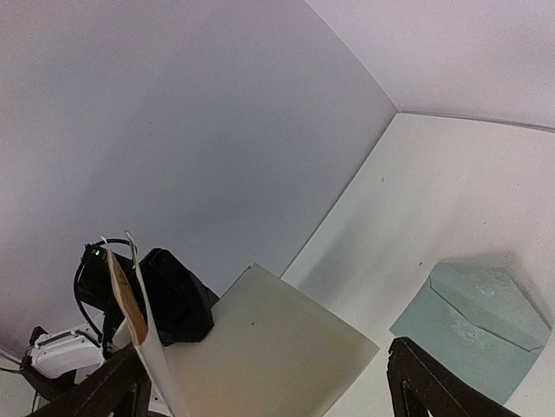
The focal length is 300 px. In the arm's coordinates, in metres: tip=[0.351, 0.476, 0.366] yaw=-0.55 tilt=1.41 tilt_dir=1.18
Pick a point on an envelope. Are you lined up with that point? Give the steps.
Envelope: pixel (471, 317)
Spot straight below the gripper: (473, 406)
Error right in the picture ~ 0.039 m
Error up in the picture ~ 0.120 m
Picture right, in the arm's axes = (cos(yaw), sin(yaw)) = (cos(-0.55), sin(-0.55)) = (0.853, -0.523)
Picture up, in the arm's axes = (-sin(yaw), cos(yaw)) = (0.523, 0.853)
Move = error right * picture right + error up * picture up = 0.039 * (0.853, -0.523) + 0.120 * (0.523, 0.853) = (0.096, 0.082) m
Target = tip + move = (0.351, 0.476) + (0.096, 0.082) = (0.447, 0.558) m
Distance to move = sqrt(0.096**2 + 0.082**2) = 0.126 m
Lined up (within 0.02 m)? 0.126 >= 0.02, so no
